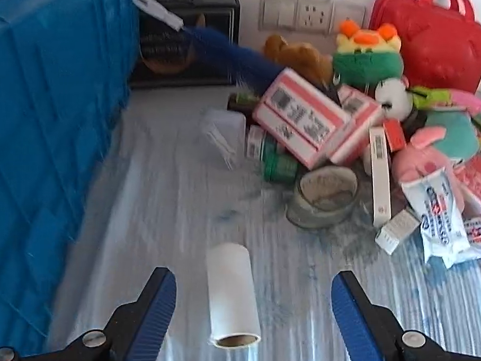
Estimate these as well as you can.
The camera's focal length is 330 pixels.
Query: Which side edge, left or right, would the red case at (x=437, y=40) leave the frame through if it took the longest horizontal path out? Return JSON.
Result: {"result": "left"}
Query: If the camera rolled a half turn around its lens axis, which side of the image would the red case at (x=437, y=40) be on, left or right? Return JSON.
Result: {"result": "left"}
